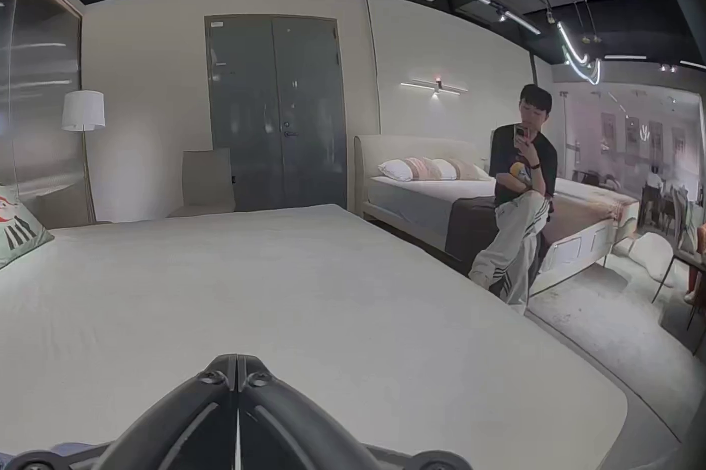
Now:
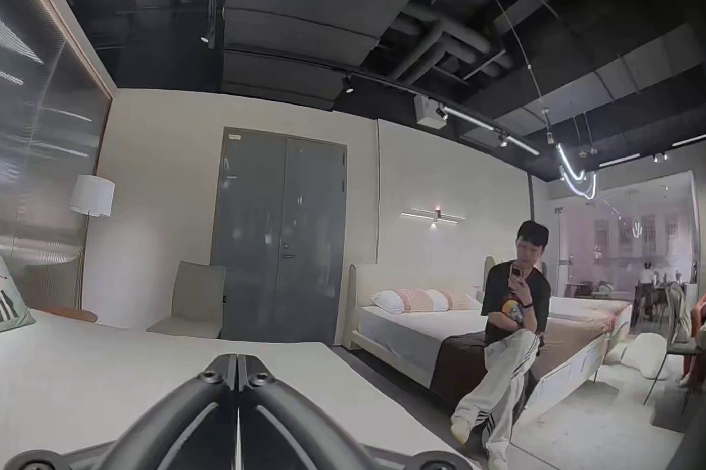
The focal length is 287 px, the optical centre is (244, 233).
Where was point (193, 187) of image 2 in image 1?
[183, 81]
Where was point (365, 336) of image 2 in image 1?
[377, 206]
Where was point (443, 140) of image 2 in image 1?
[438, 12]
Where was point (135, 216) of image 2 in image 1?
[130, 125]
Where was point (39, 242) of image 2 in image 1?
[42, 171]
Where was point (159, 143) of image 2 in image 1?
[140, 46]
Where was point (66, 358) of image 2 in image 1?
[90, 255]
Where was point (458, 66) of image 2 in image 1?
out of view
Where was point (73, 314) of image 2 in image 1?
[89, 223]
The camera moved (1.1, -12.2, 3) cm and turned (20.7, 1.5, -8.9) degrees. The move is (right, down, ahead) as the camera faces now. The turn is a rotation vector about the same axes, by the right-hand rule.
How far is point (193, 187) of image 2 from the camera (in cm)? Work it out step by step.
In image 1: (183, 81)
Lens distortion: too large to triangulate
Depth ~ 296.5 cm
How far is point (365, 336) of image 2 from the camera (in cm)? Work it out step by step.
In image 1: (377, 206)
Lens distortion: too large to triangulate
Depth ~ 252.9 cm
